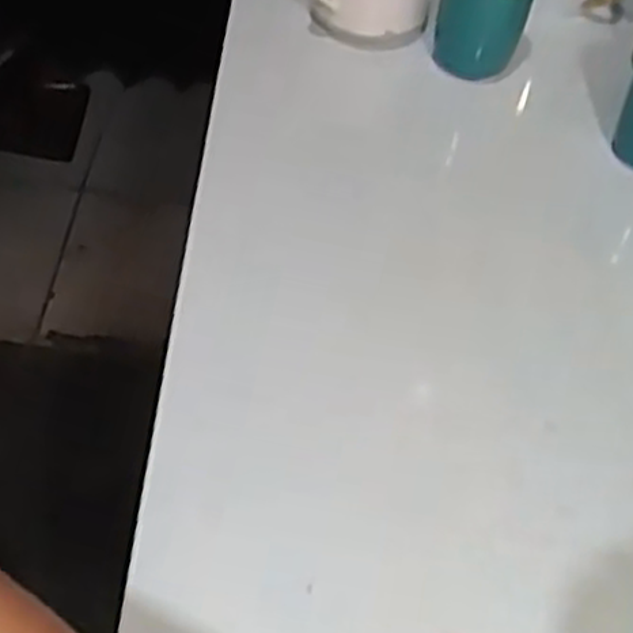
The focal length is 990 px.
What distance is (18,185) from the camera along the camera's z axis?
2.011 meters

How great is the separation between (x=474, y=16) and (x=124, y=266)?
122.5cm

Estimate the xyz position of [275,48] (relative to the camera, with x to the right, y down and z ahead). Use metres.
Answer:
(-0.033, -0.212, 0.773)

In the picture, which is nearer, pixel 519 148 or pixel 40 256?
pixel 519 148

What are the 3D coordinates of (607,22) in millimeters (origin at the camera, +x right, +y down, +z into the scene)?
(242, -245, 827)

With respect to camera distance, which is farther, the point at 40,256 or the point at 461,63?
the point at 40,256

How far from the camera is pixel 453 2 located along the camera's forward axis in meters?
0.711

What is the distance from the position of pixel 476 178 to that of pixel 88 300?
1.106m

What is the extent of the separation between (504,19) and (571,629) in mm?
434

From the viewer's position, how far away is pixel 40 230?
1.965m

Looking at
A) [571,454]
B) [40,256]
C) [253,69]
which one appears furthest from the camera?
[40,256]

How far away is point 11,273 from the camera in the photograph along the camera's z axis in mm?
1920

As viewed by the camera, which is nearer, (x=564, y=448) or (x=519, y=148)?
(x=519, y=148)

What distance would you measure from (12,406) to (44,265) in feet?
1.456

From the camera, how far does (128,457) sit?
1514 mm

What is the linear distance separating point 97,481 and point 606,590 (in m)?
1.133

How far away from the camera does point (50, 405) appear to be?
1.571 metres

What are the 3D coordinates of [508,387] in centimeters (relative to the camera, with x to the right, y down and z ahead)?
(18.6, 6.8, 98.1)

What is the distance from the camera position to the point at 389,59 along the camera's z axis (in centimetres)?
76.3

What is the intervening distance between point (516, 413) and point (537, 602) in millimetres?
507

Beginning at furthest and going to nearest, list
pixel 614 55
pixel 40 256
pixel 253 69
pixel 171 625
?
pixel 40 256, pixel 614 55, pixel 253 69, pixel 171 625

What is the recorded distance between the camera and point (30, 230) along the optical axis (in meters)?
1.967

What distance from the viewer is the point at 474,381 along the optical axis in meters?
0.964
